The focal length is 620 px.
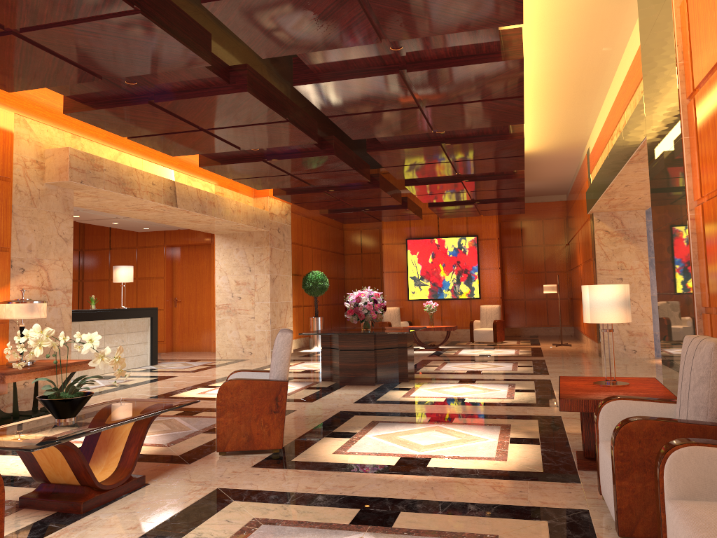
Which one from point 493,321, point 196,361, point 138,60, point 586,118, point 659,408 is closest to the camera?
point 659,408

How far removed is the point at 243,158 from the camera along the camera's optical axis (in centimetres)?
929

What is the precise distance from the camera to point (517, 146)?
8657mm

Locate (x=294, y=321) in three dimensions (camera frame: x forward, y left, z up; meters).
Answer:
(15.59, 1.61, -1.93)

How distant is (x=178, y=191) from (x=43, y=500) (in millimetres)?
6797

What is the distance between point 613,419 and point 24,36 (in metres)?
5.01

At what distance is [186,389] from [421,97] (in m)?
5.25

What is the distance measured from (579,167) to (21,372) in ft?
39.4

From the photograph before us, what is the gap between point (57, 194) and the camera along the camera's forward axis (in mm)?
7881

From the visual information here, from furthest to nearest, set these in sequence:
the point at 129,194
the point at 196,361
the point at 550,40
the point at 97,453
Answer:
the point at 196,361
the point at 129,194
the point at 550,40
the point at 97,453

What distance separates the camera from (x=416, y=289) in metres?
17.2

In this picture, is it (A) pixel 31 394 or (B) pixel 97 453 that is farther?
(A) pixel 31 394

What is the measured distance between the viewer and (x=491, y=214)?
15766 millimetres

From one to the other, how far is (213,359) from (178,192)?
4794 millimetres

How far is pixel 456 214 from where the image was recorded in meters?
15.7

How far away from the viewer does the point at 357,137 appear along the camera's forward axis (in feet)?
26.2

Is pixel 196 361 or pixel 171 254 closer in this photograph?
pixel 196 361

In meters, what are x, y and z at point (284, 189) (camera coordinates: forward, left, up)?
(12.10, 1.44, 1.07)

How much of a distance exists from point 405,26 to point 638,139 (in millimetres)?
3151

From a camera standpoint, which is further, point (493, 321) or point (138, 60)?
point (493, 321)

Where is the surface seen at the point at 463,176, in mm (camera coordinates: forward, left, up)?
(11220, -1893, 1229)

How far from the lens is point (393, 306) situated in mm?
17432

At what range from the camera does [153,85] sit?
6.16 m
